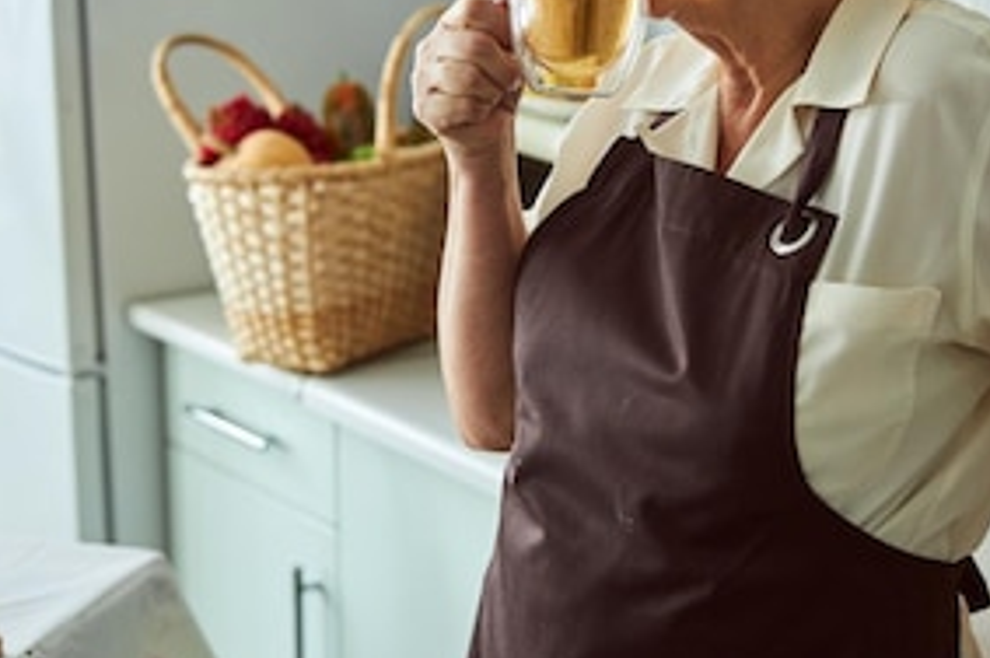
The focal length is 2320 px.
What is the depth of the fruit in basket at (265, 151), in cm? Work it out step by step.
Edges: (219, 161), (315, 161)
Physical span: about 10.4 cm
Span in the image = 315 - 219 = 96 px
Depth = focal length * physical span / span in the image = 2320 * 10.4 / 96 = 251.3 cm
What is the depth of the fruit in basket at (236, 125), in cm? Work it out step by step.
Edges: (212, 144), (269, 110)
Physical span: about 7.4 cm
Span in the image = sqrt((269 - 212)^2 + (144 - 110)^2) = 66 px
Depth = focal length * physical span / span in the image = 2320 * 7.4 / 66 = 260.1 cm
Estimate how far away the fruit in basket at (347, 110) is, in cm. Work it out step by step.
Edges: (347, 74), (347, 158)
Physical span: about 9.6 cm
Span in the image = 158 - 74 = 84 px
Depth = focal length * physical span / span in the image = 2320 * 9.6 / 84 = 265.1 cm
